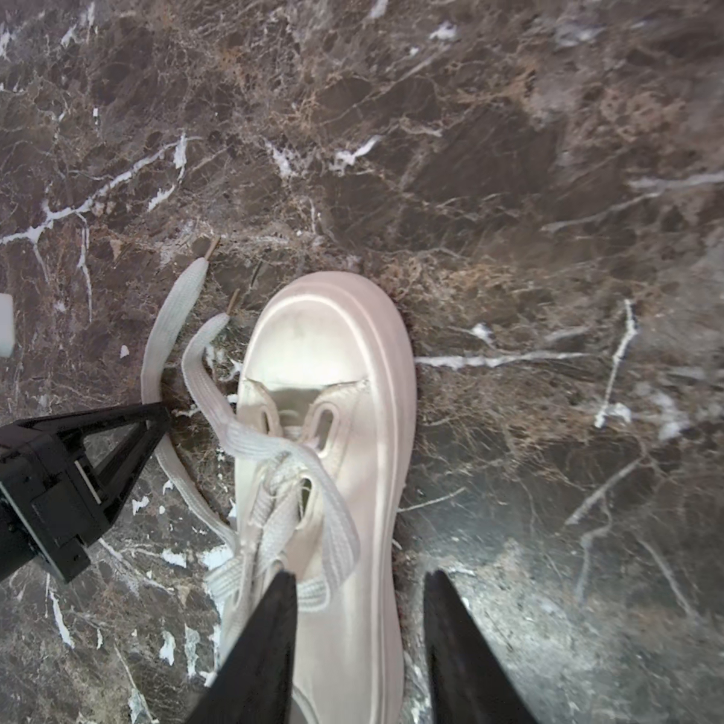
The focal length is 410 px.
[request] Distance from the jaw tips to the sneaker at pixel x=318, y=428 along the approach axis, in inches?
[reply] approximately 3.7 in
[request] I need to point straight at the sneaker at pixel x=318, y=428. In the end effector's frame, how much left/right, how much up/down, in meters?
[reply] left by 0.017 m, down by 0.023 m
